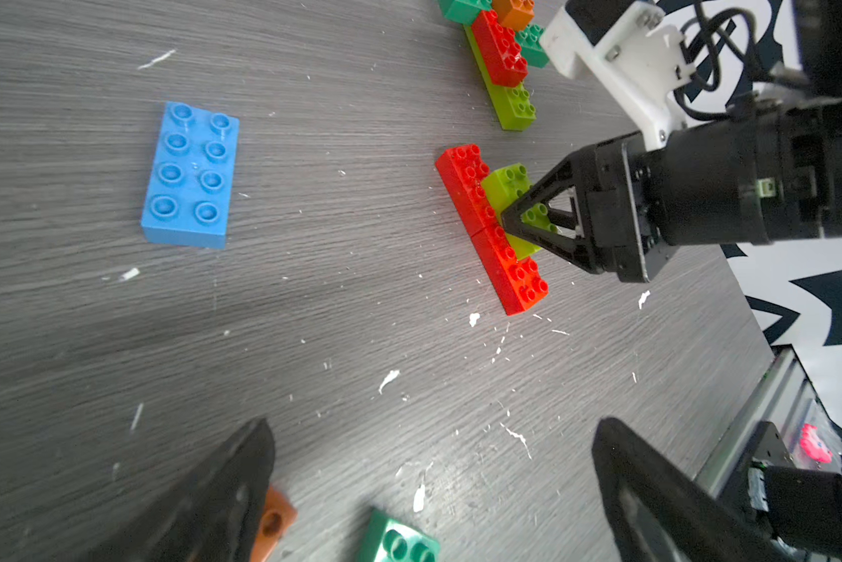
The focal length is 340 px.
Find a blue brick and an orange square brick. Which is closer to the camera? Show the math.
Blue brick: pixel (192, 175), depth ≈ 16.3 cm
Orange square brick: pixel (513, 5), depth ≈ 31.3 cm
Depths: 16.3 < 31.3
Closer to the camera: blue brick
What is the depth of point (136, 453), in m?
0.134
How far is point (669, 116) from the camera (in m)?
0.179
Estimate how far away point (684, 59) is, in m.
0.179
